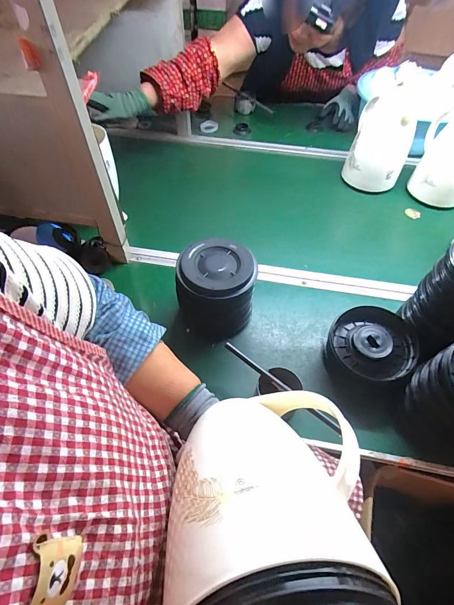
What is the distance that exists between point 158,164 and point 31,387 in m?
0.813

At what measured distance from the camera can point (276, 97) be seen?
1.031 m

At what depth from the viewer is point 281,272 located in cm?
71.0

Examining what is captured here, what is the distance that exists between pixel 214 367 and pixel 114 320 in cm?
28.5

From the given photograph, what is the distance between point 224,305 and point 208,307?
3.2 cm

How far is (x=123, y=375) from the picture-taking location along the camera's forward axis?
366 mm

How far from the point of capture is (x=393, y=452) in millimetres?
500

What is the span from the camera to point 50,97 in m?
0.476

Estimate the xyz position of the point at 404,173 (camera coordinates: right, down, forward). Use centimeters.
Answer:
(46.8, -33.8, 88.2)

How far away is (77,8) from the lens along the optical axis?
0.617 meters

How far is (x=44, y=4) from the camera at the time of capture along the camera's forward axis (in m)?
0.404

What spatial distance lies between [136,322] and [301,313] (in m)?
0.376

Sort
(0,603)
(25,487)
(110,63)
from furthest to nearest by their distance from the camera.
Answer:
(110,63) > (25,487) > (0,603)

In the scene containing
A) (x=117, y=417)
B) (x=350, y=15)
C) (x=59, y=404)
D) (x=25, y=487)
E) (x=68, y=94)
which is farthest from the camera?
(x=350, y=15)

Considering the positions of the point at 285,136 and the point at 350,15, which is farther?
the point at 285,136

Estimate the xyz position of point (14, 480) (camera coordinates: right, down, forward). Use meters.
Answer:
(-0.122, 0.102, 0.178)

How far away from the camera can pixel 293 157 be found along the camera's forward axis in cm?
91.9

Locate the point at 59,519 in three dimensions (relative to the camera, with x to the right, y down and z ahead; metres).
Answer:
(-0.102, 0.132, 0.188)

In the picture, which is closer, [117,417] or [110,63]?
[117,417]

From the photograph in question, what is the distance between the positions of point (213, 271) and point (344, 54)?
768 mm

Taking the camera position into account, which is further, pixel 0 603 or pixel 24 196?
pixel 24 196

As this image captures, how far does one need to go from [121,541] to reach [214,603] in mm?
81

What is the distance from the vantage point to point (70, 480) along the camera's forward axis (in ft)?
0.659
